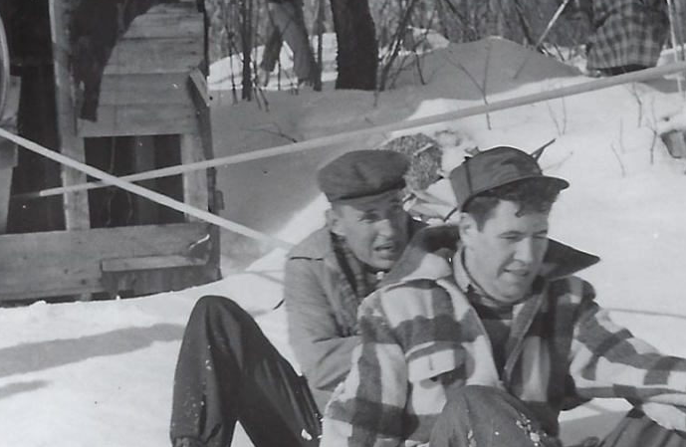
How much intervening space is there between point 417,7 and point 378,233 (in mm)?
10693

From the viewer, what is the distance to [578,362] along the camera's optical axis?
236 centimetres

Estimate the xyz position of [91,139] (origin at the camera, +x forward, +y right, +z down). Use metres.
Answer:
(8.22, -1.72, -0.57)

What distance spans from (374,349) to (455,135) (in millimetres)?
4919

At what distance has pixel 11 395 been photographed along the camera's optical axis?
14.3 feet

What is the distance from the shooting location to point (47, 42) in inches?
311

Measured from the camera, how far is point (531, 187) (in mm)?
2235

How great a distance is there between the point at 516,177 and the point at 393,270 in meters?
0.33

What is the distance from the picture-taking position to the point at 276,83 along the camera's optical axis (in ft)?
36.4

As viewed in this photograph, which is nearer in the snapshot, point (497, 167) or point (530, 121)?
point (497, 167)

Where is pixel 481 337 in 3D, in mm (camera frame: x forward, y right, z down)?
(2262, 265, 219)

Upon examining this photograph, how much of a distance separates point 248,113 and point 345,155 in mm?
5644

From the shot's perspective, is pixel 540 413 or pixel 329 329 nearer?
pixel 540 413

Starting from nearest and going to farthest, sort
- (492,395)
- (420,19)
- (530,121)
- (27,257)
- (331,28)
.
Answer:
(492,395), (27,257), (530,121), (420,19), (331,28)

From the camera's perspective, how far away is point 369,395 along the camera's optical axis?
224 centimetres

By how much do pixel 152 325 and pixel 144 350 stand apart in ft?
1.69

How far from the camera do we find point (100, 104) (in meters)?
6.33

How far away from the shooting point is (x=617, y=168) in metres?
6.67

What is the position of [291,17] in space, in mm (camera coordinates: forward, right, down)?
(9690, -417, -1666)

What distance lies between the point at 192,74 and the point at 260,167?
1457 millimetres

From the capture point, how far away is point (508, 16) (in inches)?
535

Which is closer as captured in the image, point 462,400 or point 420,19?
point 462,400

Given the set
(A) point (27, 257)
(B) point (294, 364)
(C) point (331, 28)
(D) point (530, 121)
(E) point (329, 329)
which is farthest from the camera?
(C) point (331, 28)
